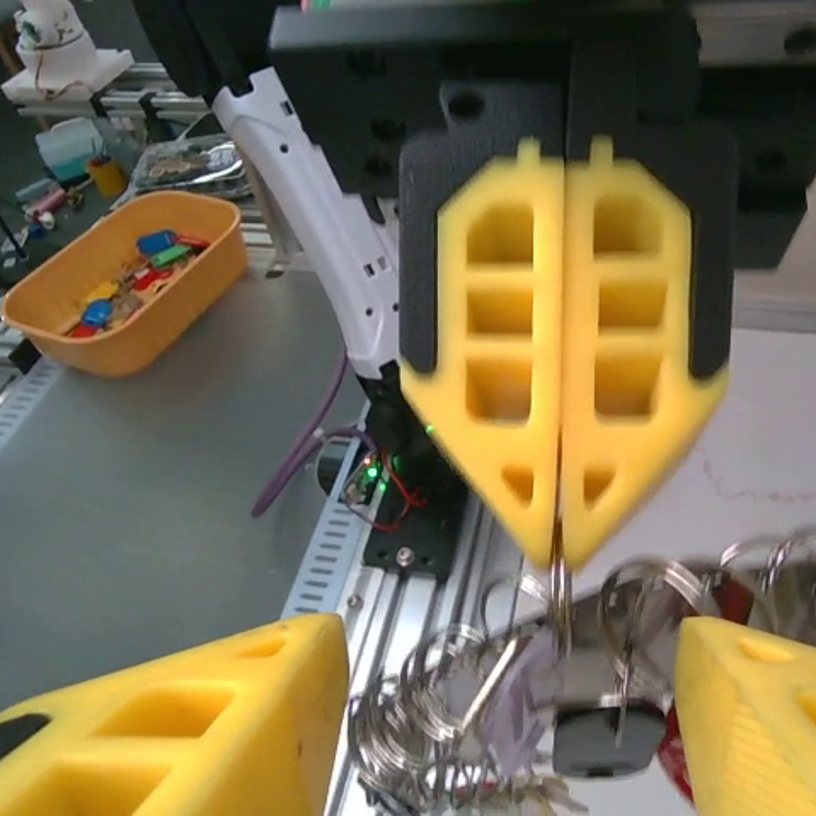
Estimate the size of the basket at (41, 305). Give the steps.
Real size ≈ 25.0 cm
Edges: (45, 353), (235, 207)
Size in the image = √((235 - 45)² + (353 - 207)²) = 240 px
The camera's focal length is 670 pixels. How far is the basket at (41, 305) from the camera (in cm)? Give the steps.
Depth = focal length × real size / size in the image = 670 × 25.0 / 240 = 69.8 cm
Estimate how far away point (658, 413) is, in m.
0.099
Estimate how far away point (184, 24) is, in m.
0.353
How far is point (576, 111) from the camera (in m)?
0.100
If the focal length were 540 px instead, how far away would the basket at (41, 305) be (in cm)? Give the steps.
Depth = focal length × real size / size in the image = 540 × 25.0 / 240 = 56.2 cm
